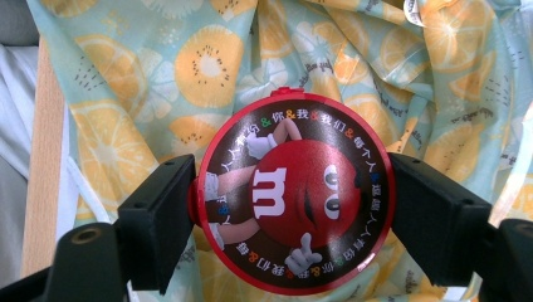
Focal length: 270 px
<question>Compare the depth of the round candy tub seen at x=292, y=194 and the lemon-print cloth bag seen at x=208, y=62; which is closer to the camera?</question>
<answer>The round candy tub.</answer>
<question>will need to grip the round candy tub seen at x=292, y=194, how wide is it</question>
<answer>63 millimetres.</answer>
